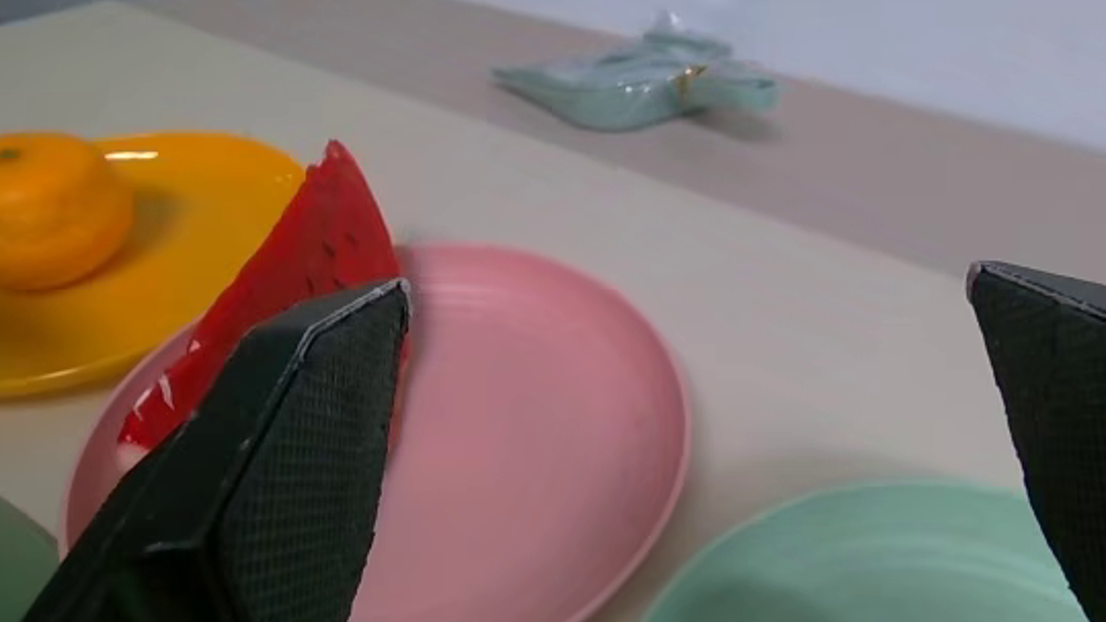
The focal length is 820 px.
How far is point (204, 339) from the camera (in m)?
0.264
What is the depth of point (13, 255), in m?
0.336
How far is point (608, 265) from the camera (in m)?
0.378
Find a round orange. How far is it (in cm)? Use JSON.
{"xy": [37, 206], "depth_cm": 34.1}
